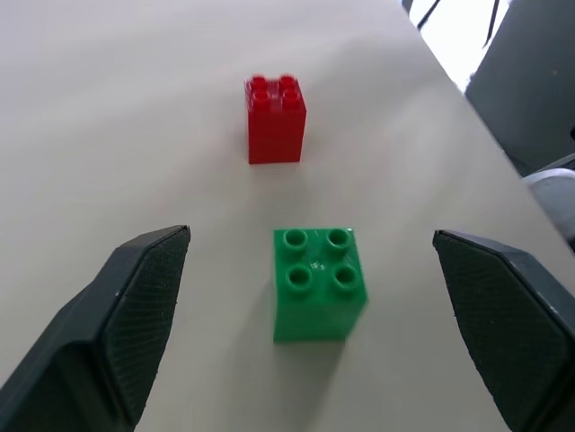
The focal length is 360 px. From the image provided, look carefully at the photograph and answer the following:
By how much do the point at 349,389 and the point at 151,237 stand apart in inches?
3.75

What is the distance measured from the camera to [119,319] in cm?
6.1

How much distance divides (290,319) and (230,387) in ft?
0.116

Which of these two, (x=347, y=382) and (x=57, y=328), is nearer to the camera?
(x=57, y=328)

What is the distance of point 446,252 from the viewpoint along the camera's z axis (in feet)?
0.319

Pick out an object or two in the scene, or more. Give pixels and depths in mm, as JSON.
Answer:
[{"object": "green cube", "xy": [318, 283], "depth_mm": 122}, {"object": "red cube", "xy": [275, 118], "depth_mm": 192}]

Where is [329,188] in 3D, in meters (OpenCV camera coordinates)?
(0.024, -0.016, 0.204)

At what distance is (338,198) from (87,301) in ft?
0.503

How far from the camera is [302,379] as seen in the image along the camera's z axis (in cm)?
13.6

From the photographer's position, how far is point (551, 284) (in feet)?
0.221

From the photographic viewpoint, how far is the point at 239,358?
5.47 inches

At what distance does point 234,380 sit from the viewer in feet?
0.438

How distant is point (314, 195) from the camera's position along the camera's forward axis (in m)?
0.200

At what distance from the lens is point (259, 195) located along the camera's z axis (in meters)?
0.199

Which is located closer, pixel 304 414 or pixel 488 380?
pixel 488 380

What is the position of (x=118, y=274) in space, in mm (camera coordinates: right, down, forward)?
(-33, 11, 68)

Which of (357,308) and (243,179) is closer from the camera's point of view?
(357,308)

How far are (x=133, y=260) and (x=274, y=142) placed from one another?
0.473 ft
